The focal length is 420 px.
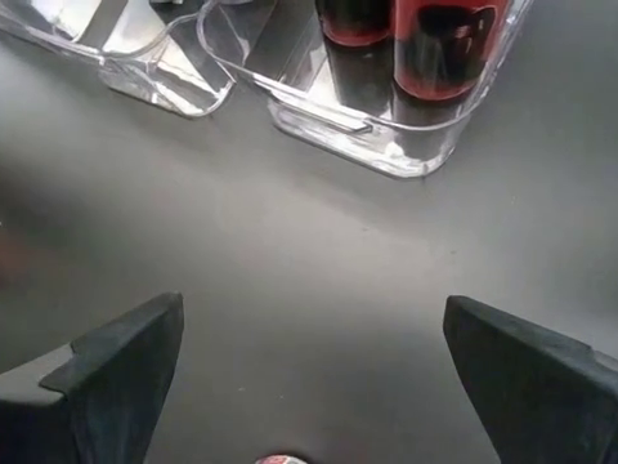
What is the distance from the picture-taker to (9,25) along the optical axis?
42.7 centimetres

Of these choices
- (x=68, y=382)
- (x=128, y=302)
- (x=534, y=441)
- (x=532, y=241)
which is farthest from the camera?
(x=128, y=302)

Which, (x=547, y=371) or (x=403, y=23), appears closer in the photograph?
(x=547, y=371)

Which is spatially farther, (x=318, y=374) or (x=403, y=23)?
(x=318, y=374)

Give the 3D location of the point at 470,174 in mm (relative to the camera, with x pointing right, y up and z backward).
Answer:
(113, 40, -305)

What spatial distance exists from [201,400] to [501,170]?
270mm

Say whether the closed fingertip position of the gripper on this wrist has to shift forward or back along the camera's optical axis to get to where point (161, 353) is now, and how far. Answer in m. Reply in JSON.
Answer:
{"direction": "back", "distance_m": 0.022}

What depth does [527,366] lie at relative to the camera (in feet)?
0.263

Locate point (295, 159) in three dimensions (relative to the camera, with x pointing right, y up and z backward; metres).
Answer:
(-0.011, 0.057, -0.332)

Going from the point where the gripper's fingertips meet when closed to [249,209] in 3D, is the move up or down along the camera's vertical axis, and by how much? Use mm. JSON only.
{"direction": "up", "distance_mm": 37}

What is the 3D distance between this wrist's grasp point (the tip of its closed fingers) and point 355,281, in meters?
0.196

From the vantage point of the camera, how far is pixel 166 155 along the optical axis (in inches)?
13.93

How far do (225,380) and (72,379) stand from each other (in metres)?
0.261

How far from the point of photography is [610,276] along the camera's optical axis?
0.902 feet

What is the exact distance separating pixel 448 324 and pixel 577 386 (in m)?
0.040

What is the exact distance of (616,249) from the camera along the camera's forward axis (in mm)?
278

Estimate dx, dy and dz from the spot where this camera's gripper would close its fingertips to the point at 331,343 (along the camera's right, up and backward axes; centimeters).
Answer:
(1.4, -5.9, -18.7)

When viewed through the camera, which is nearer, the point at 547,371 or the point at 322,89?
the point at 547,371

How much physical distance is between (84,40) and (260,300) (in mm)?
321

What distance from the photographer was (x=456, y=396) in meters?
0.275

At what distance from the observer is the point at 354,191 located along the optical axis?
31.7cm

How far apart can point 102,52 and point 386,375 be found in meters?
0.387

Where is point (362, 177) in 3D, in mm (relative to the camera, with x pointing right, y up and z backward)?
(39, 41, -319)

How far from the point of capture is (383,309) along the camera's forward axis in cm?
29.5

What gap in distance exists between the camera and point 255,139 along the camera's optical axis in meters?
0.342

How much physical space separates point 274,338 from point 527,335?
9.33 inches

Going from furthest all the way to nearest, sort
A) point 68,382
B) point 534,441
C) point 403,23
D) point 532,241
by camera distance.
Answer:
point 532,241 > point 403,23 > point 534,441 > point 68,382
